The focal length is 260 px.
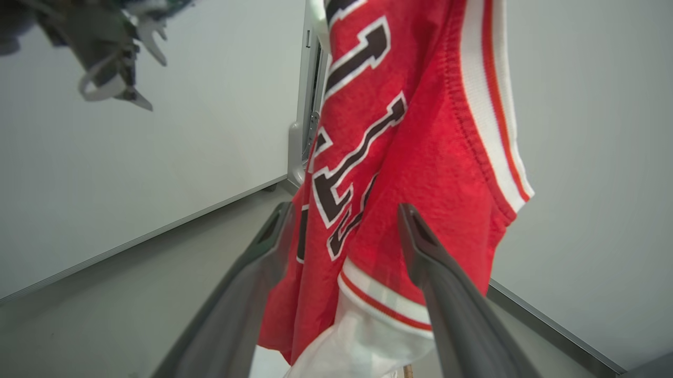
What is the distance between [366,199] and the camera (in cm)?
13.5

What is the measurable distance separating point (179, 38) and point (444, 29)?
1.466ft

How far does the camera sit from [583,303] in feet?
1.62

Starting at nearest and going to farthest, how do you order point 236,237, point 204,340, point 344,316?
point 204,340
point 344,316
point 236,237

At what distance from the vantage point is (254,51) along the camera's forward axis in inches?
19.81

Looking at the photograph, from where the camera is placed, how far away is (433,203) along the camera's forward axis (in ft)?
0.38

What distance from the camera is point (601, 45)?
1.161ft

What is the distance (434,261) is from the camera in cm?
7.7

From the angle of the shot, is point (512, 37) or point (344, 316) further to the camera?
point (512, 37)

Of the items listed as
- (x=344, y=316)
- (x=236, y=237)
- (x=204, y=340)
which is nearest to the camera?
(x=204, y=340)

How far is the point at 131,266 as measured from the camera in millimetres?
551

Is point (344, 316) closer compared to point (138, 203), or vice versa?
point (344, 316)

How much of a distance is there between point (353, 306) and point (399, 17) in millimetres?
138

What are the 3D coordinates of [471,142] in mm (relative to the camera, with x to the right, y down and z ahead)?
(60, -21, 113)

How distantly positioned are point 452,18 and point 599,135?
1.550 ft

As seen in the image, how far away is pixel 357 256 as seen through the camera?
0.433ft

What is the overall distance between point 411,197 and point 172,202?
57.8cm

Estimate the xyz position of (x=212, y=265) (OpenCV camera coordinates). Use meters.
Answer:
(-0.287, 0.180, 0.596)

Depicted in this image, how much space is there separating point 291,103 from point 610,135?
617 mm

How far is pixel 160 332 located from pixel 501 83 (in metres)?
0.62

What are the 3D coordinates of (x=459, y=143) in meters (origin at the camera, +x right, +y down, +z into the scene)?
(0.055, -0.020, 0.113)

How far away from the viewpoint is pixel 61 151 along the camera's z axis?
0.36 meters

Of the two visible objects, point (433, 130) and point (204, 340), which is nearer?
point (204, 340)
